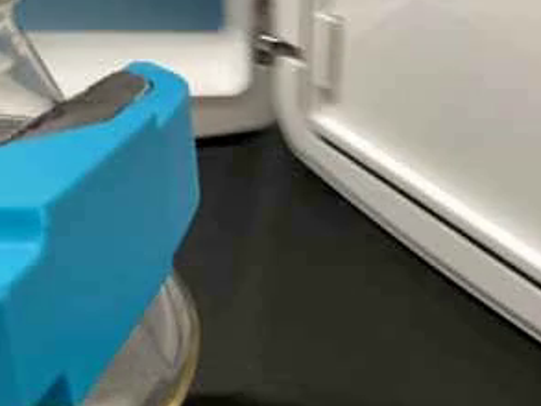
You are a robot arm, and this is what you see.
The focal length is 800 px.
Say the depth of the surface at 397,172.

Looks like 34 cm.

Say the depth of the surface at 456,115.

Looks like 30 cm.

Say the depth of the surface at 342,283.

Looks like 33 cm.

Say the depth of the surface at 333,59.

Looks like 36 cm.

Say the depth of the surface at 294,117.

Looks like 40 cm.

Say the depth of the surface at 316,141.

Looks like 39 cm.

